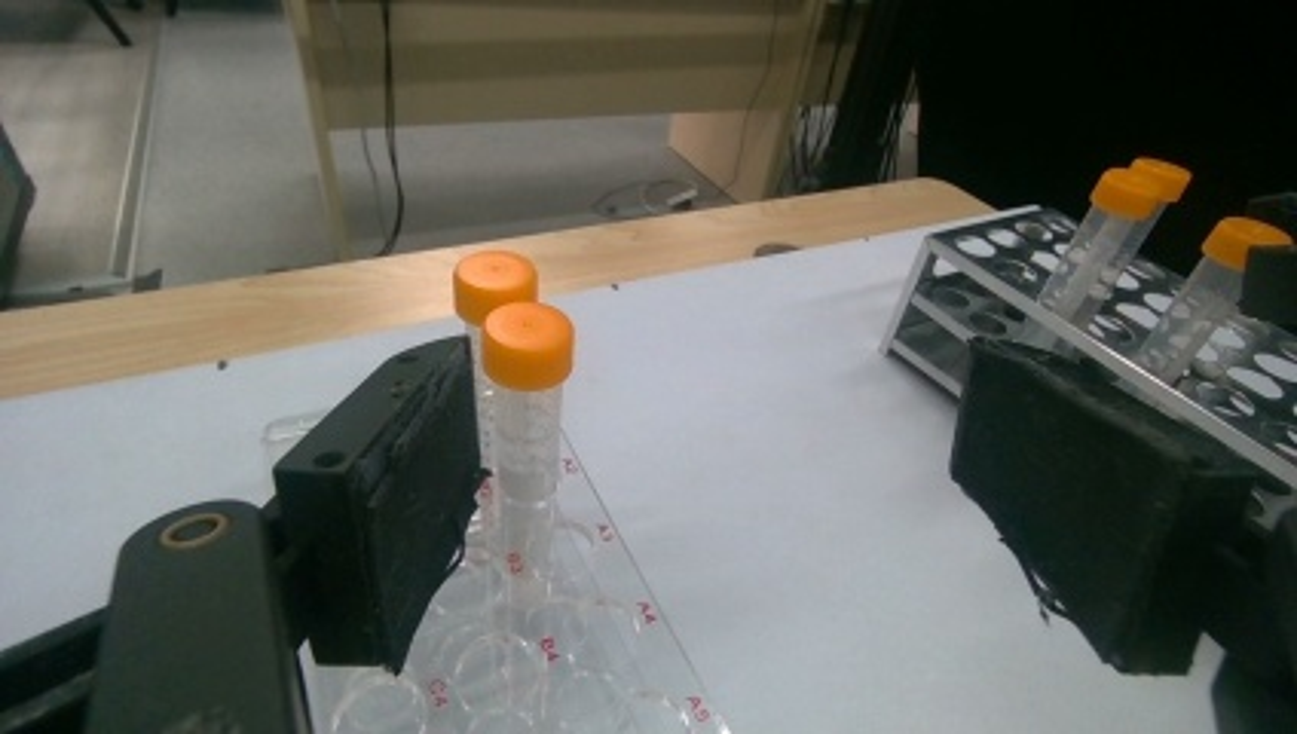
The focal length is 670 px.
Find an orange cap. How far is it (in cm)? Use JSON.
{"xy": [527, 334], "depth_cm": 14.8}
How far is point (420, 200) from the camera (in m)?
1.87
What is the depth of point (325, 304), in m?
0.38
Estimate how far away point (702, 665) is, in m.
0.22
